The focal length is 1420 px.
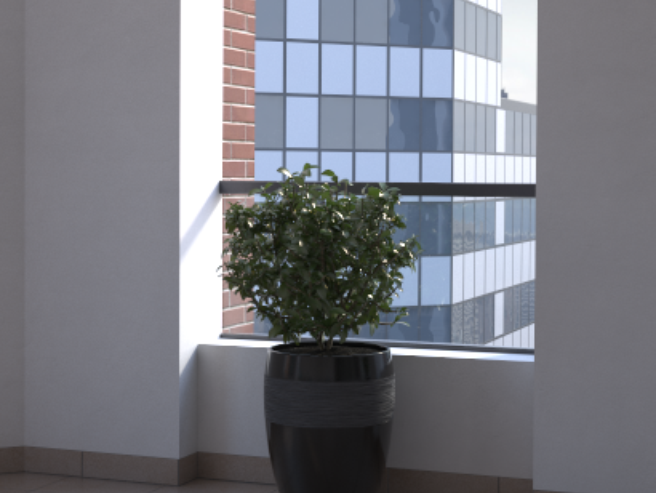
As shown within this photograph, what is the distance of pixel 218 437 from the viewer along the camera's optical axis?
17.3ft

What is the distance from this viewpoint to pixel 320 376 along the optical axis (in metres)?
4.57

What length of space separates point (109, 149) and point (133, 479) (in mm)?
1208

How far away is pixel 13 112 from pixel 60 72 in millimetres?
236

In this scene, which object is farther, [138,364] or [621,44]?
[138,364]

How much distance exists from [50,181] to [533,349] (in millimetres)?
1881

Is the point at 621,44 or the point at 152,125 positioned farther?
the point at 152,125

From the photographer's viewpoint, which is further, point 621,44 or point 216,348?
point 216,348

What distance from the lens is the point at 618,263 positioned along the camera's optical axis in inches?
179

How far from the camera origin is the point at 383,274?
15.3 ft

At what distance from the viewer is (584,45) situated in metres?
4.54

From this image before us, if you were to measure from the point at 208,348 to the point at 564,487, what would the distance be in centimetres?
142

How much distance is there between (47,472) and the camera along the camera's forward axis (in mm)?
5356

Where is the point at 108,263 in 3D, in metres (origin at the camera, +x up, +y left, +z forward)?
(-0.06, 0.81, 5.22)

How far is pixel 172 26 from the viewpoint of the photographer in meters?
5.08

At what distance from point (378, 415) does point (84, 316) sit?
1.27 m

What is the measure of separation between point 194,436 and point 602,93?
196 centimetres

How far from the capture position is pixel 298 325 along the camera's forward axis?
464cm

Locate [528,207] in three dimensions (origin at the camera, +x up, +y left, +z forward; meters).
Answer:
(0.14, -0.71, 4.99)

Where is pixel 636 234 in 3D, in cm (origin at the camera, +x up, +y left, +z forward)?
(4, -98, 451)

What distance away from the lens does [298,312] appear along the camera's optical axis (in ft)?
15.1
